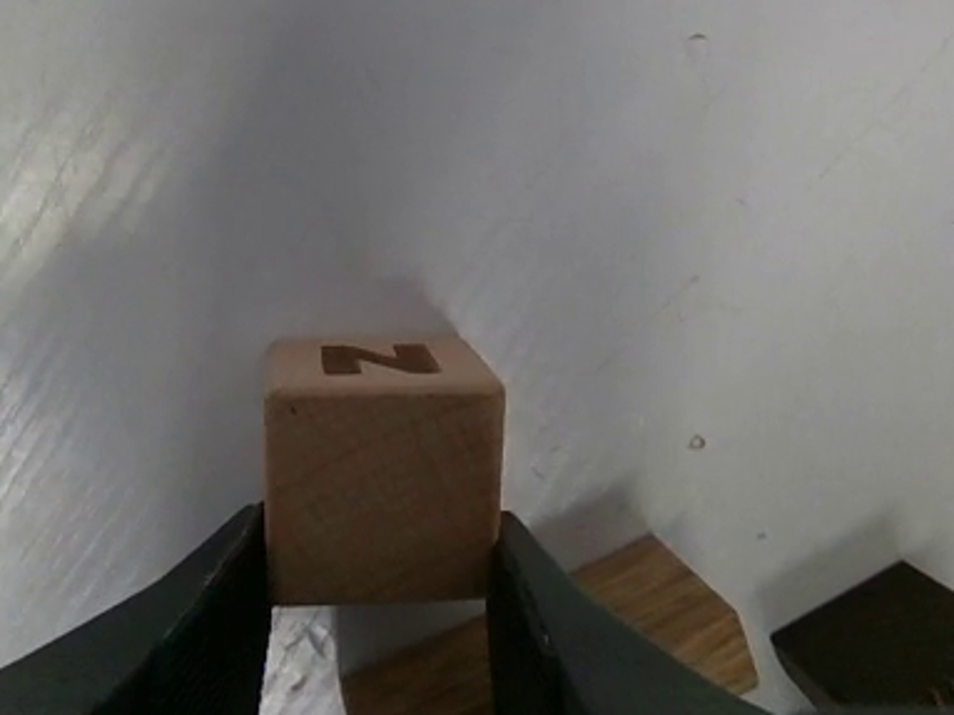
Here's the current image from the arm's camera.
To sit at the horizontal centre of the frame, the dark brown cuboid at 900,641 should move left.
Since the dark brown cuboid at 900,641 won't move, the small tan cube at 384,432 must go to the right in the image to meet it.
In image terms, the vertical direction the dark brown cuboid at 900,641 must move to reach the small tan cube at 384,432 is up.
